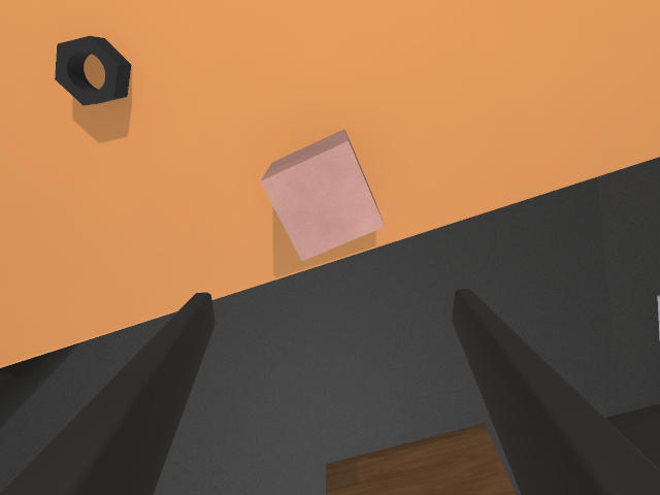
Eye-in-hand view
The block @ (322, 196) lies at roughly 0.220 m from the camera.
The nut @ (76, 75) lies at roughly 0.235 m from the camera.
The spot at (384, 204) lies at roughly 0.274 m from the camera.
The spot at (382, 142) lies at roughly 0.259 m from the camera.
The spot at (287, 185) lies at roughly 0.218 m from the camera.
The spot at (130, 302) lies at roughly 0.302 m from the camera.
